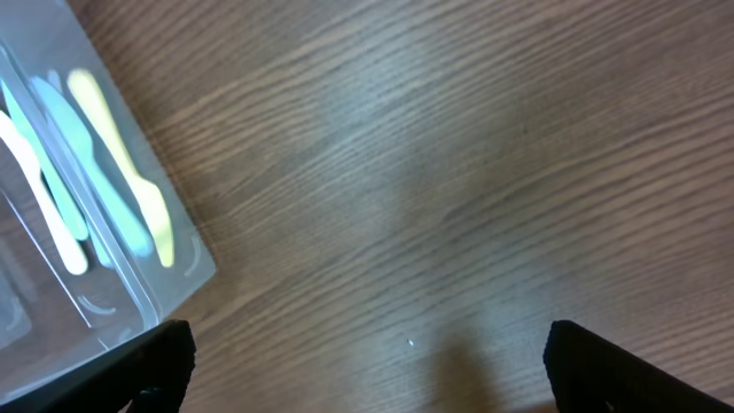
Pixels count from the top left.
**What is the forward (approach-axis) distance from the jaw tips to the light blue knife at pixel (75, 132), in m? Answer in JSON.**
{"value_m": 0.237}

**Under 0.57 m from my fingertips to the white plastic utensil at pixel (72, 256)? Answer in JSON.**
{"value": true}

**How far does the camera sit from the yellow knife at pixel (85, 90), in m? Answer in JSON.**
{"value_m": 0.298}

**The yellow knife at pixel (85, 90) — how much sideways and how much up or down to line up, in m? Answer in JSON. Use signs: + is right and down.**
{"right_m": -0.227, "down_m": -0.032}

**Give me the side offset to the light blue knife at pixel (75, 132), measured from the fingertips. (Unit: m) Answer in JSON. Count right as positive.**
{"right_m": -0.247}

